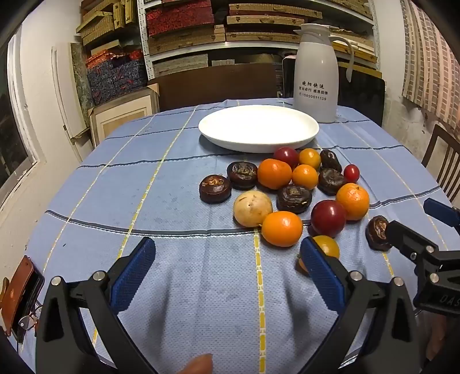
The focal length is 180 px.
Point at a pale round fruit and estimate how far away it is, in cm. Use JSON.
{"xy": [252, 209], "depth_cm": 17.6}
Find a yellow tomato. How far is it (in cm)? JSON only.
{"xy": [326, 246], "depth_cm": 12.7}
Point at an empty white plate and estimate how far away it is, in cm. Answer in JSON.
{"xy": [259, 129], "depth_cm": 38.5}
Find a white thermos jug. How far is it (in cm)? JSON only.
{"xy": [316, 75], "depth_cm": 35.0}
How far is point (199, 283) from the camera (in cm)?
14.7
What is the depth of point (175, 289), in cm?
14.2
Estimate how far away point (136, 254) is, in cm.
8.5
